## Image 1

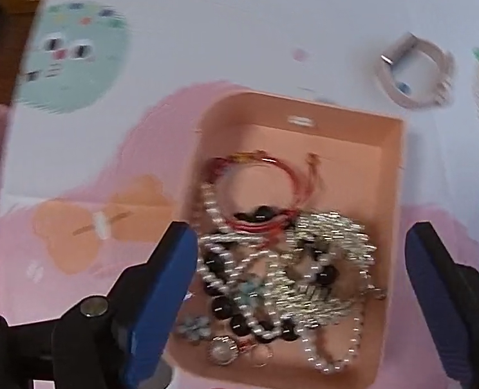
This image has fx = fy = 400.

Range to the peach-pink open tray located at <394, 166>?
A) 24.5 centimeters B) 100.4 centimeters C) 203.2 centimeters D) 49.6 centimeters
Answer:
A)
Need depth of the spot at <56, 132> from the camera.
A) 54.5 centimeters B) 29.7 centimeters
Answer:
B)
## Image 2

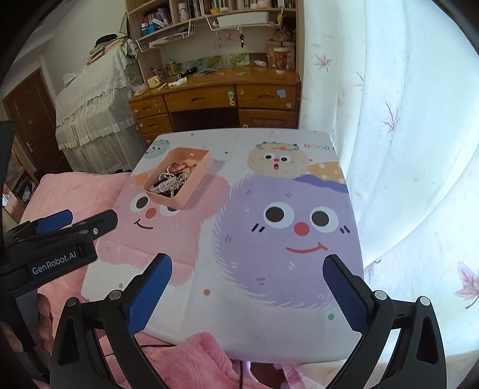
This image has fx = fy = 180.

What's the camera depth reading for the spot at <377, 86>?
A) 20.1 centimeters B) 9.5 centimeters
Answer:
A)
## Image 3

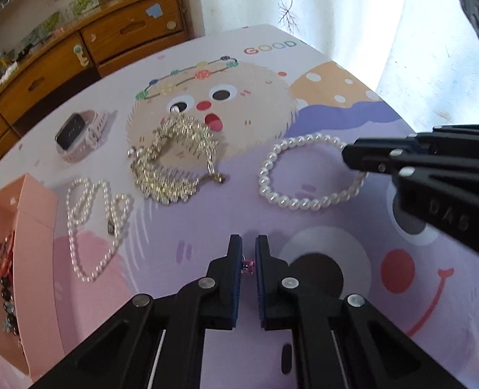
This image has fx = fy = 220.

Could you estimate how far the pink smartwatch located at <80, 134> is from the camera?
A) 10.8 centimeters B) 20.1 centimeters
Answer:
B)
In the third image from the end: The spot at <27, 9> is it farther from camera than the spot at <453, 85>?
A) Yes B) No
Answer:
A)
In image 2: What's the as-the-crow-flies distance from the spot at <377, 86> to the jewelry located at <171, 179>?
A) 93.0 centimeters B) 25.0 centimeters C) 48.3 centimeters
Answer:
C)
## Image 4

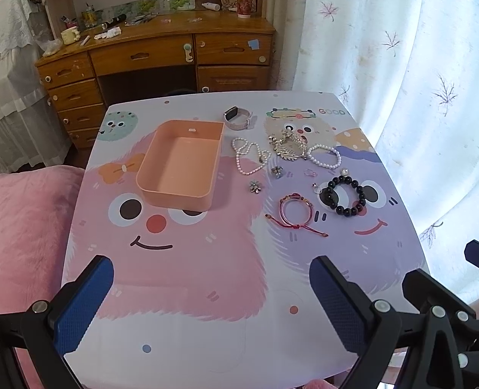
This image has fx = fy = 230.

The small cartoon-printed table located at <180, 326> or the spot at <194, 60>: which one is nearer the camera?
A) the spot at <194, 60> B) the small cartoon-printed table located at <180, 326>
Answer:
B)
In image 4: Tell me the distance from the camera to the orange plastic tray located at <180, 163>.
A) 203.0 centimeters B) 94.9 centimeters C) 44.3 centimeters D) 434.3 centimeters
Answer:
C)
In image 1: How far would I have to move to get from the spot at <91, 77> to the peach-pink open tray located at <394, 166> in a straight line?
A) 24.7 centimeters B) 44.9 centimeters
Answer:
A)
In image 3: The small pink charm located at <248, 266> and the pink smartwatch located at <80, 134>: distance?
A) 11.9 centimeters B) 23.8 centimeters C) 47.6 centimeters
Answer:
B)
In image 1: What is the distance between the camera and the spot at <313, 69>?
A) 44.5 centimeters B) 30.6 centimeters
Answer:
B)
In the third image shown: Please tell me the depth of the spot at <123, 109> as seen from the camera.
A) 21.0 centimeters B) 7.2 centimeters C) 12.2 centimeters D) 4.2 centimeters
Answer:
A)
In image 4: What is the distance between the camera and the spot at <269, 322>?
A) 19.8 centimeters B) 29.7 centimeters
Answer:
B)
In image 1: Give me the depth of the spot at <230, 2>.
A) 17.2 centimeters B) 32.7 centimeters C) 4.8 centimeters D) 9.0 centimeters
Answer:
B)
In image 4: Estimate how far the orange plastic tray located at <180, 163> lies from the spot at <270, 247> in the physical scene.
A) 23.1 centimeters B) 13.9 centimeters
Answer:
A)
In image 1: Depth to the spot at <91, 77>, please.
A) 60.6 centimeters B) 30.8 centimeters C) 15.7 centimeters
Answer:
B)
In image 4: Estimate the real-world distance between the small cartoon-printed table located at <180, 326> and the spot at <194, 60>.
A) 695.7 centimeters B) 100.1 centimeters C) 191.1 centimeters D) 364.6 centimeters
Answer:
B)
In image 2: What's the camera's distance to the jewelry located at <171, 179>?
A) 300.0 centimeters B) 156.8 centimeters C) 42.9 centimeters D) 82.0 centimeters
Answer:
C)
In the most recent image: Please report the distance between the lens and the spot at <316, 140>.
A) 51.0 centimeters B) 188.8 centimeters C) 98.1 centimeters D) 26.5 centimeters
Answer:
A)
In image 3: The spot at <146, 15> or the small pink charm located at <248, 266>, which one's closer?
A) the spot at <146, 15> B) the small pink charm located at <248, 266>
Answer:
B)
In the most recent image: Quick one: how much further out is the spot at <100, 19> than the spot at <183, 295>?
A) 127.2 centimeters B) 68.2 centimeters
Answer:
B)
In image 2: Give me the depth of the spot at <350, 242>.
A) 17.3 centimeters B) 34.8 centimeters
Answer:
B)
